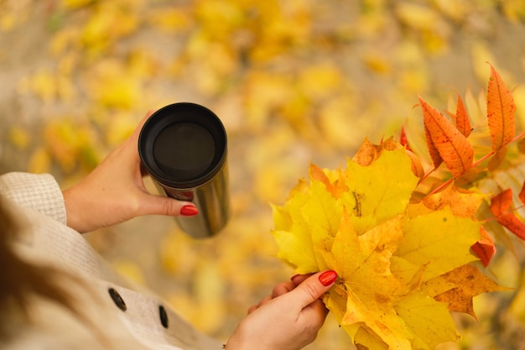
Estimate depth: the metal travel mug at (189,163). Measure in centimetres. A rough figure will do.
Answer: It's roughly 67 centimetres from the lens.
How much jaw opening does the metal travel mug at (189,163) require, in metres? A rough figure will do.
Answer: Just about 0.07 metres.
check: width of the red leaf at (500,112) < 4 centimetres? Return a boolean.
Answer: True
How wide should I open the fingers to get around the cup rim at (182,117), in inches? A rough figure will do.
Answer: roughly 3 inches
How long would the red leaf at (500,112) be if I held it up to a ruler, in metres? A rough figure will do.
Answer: around 0.07 metres
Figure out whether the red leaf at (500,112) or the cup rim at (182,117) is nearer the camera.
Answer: Closer: the red leaf
